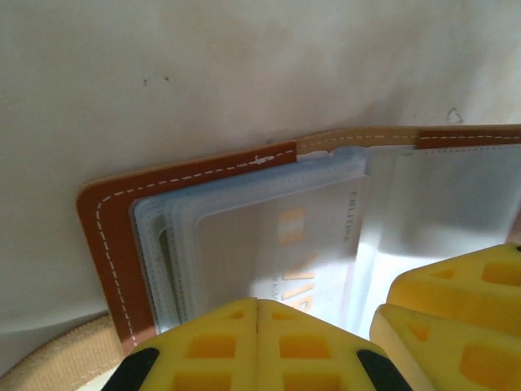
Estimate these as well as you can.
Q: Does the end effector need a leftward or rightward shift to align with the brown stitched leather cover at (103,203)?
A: left
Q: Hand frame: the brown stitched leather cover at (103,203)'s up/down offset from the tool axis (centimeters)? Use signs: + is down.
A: -4.0
